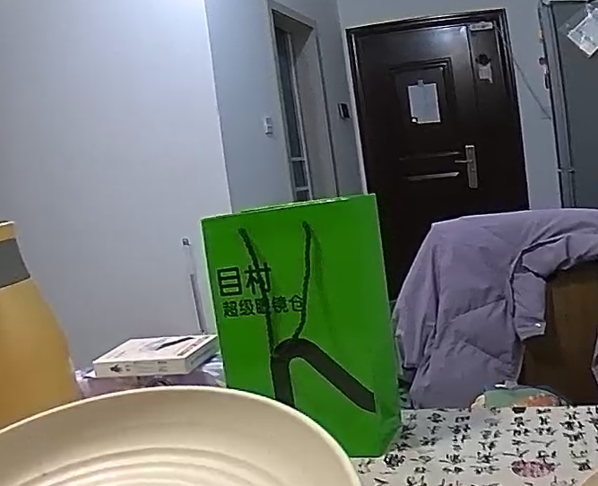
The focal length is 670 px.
From the lens, pixel (200,280) is about 3.22 m away.
A straight line from pixel (468,394) to pixel (280,117) would be 2.82 m long.
Pixel (468,394) sits 1.28 m from the camera.
